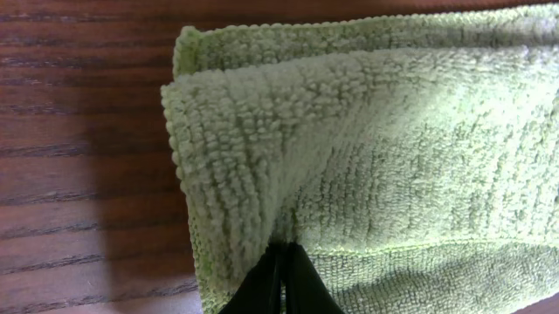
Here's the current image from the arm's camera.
Camera distance of the spot at (509,170)?
Roughly 0.107 m.

Estimate how far from the lens the spot at (140,81) is.
Roughly 0.075 m.

Which is closest to the camera between the spot at (258,122) and the spot at (496,276)?
The spot at (258,122).

Checking: how far is the spot at (509,170) from the spot at (308,114)?
Roughly 0.086 m.

